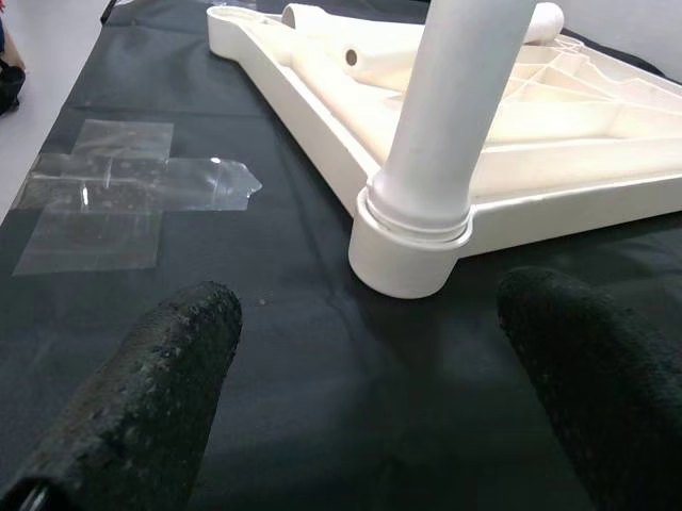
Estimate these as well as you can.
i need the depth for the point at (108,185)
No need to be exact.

25 cm

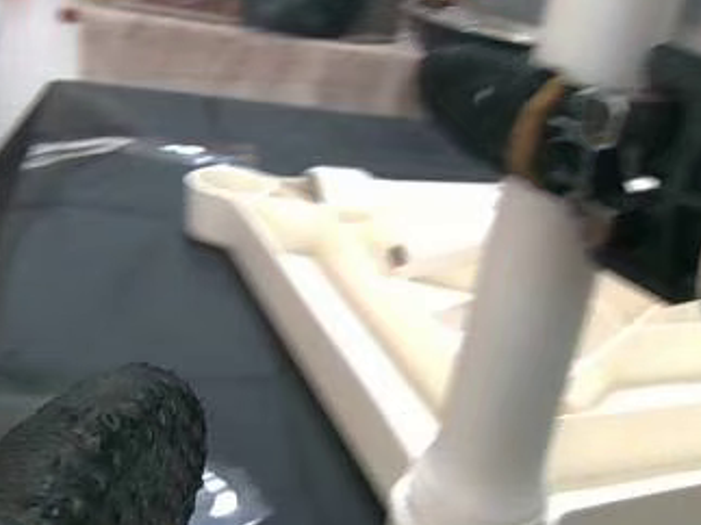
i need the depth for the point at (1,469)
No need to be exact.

7 cm

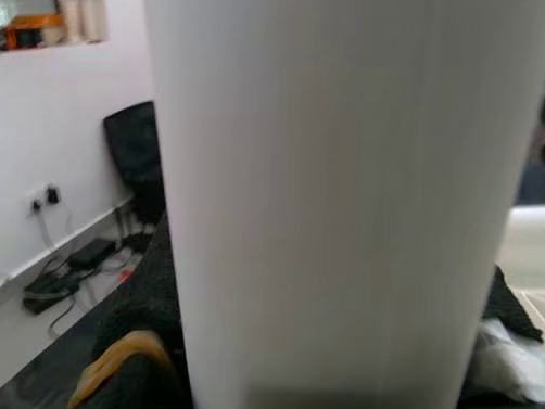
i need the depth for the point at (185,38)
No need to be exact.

5 cm

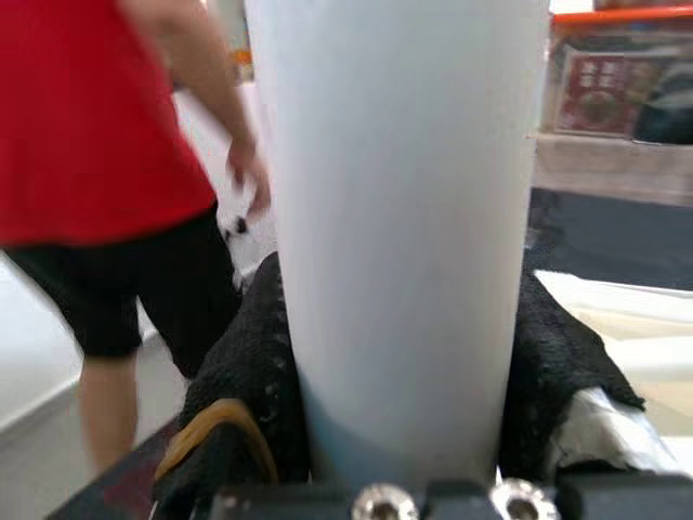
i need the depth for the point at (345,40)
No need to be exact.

5 cm

